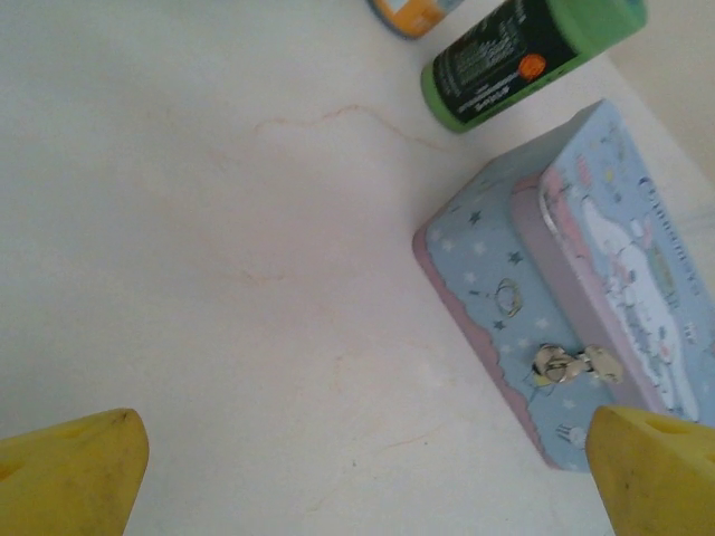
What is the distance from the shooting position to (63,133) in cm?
14.3

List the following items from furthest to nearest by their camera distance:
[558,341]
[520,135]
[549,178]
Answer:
[520,135]
[558,341]
[549,178]

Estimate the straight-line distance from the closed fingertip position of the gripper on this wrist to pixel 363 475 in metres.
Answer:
0.102

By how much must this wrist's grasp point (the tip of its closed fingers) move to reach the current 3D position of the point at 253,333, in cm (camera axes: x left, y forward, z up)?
(4.1, 7.3, 1.0)

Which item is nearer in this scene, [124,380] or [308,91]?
[124,380]

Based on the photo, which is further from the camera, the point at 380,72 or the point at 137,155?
the point at 380,72

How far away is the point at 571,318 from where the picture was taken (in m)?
0.189

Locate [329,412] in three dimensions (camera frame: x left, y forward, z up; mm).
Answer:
(12, 178, -59)

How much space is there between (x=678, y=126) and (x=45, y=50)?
733 mm

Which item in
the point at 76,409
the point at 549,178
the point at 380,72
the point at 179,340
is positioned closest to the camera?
the point at 76,409

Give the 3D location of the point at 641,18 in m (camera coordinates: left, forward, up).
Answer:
(-0.131, 0.201, 0.115)

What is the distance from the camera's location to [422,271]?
0.230m

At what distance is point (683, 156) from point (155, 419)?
70.2 centimetres

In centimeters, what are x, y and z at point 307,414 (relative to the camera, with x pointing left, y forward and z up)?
(2.0, 17.2, -5.8)

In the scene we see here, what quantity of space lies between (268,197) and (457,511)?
0.170m

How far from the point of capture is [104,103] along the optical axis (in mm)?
153

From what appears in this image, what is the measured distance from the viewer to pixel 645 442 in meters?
0.076

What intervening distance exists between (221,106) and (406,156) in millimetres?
104

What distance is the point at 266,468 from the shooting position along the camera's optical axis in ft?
0.518

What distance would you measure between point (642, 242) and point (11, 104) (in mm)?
272

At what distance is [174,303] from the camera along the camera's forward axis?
152mm

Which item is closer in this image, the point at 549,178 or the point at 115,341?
the point at 115,341

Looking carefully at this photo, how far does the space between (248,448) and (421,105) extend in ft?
0.684

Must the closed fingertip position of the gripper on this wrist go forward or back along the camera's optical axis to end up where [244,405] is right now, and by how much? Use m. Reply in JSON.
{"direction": "forward", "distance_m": 0.065}

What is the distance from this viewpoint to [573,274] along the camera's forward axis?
0.582ft

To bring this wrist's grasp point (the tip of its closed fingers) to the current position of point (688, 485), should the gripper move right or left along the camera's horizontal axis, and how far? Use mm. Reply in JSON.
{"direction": "right", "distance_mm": 49}

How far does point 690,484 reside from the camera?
66 mm
